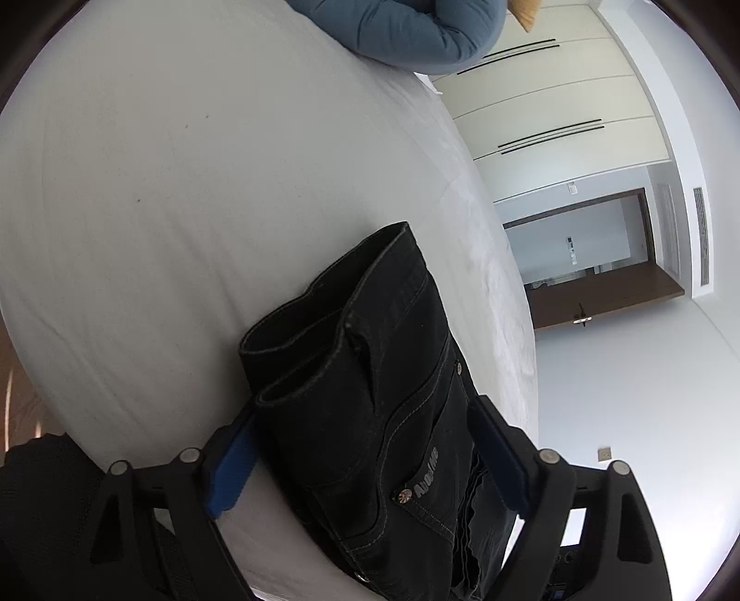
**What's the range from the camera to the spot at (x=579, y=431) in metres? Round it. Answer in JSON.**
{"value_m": 1.4}

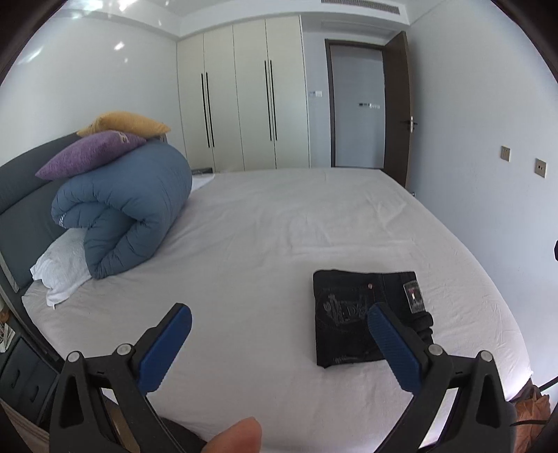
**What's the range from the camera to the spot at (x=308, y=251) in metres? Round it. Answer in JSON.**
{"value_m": 0.7}

